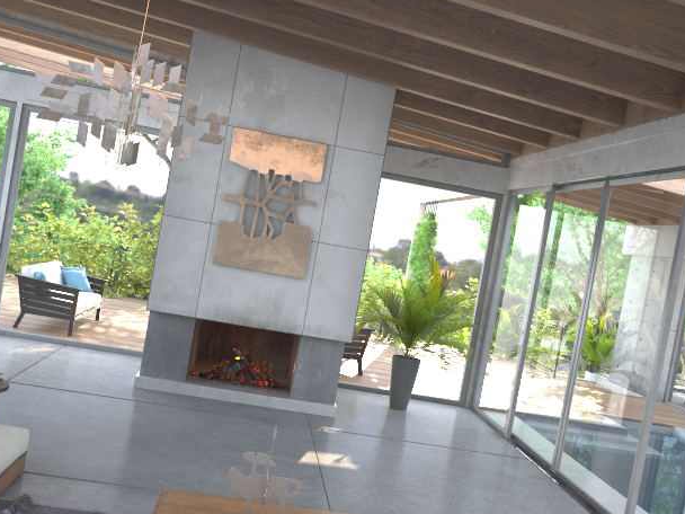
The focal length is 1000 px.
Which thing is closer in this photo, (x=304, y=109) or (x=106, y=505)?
(x=106, y=505)

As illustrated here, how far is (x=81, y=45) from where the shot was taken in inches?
467

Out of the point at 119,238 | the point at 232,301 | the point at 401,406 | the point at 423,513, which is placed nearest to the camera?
the point at 423,513

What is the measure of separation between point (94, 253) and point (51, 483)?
6044mm

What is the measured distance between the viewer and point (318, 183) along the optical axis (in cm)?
998

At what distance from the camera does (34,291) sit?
11902mm

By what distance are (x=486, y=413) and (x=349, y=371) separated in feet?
5.85

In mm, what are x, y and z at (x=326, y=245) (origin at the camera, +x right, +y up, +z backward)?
(-159, 116, -10006)

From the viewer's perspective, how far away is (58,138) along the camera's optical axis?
39.0 feet

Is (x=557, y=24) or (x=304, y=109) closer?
(x=557, y=24)

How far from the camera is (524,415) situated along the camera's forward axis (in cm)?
1029

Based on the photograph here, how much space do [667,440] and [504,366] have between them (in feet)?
10.6

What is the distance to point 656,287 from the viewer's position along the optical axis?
24.5 ft

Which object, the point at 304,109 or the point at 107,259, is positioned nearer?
the point at 304,109

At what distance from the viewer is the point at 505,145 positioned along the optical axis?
11.7 metres

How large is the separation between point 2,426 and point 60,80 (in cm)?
265

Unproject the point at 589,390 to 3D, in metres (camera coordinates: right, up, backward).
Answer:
(2.14, -1.15, -8.50)

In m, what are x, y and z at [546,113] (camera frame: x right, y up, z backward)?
(1.96, 1.37, -9.52)

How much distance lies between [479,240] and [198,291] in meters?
3.96

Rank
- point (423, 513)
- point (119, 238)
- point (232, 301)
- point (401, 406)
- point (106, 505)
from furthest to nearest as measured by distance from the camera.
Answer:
point (119, 238), point (401, 406), point (232, 301), point (423, 513), point (106, 505)

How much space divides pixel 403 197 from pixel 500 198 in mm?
1202

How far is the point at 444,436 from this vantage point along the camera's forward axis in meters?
10.0

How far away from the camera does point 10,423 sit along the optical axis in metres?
7.56
